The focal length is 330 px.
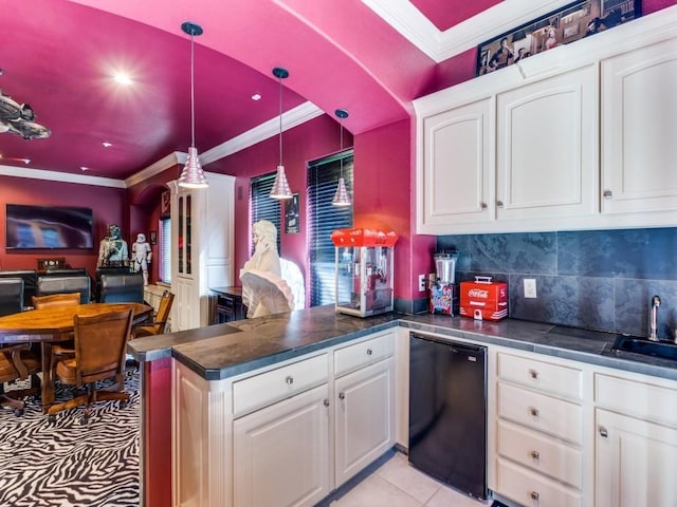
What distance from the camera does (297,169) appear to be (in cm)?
372

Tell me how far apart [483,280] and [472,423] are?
3.00 feet

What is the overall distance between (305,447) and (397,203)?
1.66m

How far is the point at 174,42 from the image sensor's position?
2.36m

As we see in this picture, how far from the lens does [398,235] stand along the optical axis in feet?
7.94

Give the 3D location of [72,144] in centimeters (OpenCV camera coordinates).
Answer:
(-394, -162, 489)

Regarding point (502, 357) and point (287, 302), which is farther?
point (287, 302)

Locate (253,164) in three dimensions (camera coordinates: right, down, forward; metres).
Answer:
(-1.12, -1.17, 4.34)

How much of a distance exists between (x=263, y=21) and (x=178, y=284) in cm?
417

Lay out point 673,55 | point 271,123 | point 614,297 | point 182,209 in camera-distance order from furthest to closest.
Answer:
point 182,209 > point 271,123 > point 614,297 > point 673,55

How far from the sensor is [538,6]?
6.54 ft

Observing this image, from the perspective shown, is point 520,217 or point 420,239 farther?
point 420,239

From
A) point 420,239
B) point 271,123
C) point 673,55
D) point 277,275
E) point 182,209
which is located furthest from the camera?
point 182,209

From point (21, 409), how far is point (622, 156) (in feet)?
14.9

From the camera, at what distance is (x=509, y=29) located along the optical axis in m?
2.13

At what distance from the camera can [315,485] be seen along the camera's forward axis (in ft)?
5.43

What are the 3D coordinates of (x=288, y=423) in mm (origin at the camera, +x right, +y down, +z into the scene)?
(-233, 788, 1534)

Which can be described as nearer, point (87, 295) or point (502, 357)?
point (502, 357)

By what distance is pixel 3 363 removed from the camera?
9.12 ft

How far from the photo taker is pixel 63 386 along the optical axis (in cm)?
330

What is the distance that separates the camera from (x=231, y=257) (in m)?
4.70

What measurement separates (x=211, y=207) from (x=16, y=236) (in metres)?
4.88

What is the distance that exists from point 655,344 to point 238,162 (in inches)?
179
